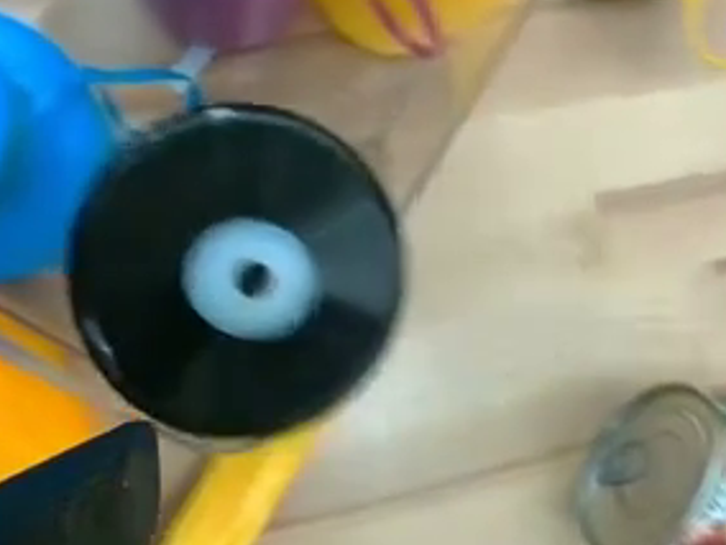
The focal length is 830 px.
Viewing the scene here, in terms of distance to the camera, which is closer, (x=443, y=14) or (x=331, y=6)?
(x=443, y=14)

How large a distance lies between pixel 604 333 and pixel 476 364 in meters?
0.068

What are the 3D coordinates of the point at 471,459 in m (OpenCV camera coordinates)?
(0.053, 0.090, 0.395)

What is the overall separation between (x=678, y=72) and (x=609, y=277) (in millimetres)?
107

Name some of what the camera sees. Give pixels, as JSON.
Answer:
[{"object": "clear bin", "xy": [440, 83]}]

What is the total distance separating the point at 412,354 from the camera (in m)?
0.388

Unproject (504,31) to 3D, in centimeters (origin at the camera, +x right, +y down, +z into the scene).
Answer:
(6.7, -11.3, 39.2)

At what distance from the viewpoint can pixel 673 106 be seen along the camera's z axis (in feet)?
1.346

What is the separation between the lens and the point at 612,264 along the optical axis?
1.333 ft

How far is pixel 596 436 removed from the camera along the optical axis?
16.03 inches

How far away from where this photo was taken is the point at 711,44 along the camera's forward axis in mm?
413

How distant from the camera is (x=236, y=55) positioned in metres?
0.368

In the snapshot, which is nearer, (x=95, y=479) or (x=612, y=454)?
(x=95, y=479)

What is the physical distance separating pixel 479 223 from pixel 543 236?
3.3 cm

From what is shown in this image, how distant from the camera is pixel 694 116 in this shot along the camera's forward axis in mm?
413

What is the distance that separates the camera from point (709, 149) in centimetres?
41.5

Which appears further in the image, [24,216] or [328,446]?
[328,446]

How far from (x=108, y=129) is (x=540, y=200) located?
227 millimetres
